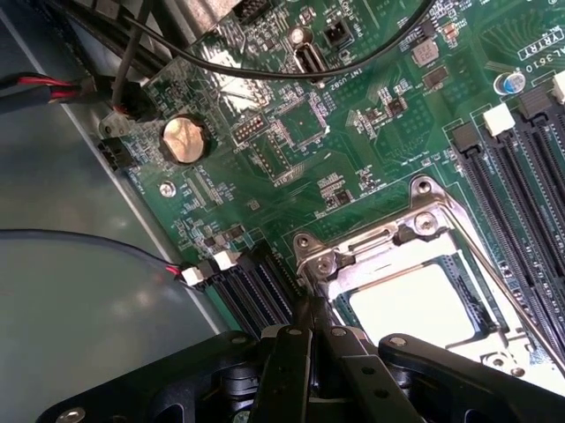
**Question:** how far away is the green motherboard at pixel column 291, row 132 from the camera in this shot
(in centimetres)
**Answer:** The picture puts the green motherboard at pixel column 291, row 132 at a depth of 14.5 cm.

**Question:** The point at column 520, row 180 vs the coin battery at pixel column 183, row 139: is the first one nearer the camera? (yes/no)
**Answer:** Yes

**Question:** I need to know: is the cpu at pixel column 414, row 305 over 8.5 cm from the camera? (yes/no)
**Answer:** Yes

